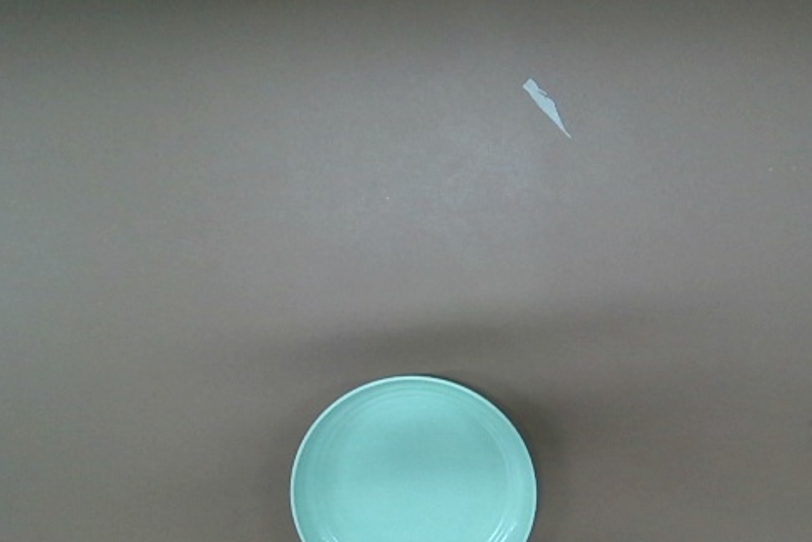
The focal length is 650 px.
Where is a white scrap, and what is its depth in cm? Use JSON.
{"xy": [530, 86], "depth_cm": 50.4}
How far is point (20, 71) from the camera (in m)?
0.51
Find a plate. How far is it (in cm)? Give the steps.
Position in the image: (411, 477)
Endpoints: (291, 493), (535, 493)
Size in the image = 535 − 291 = 244 px
Actual size ≈ 19.9 cm
Depth = focal length × actual size ÷ size in the image = 650 × 19.9 ÷ 244 = 53.0 cm
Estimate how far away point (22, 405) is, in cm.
54.2
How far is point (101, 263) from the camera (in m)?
0.53
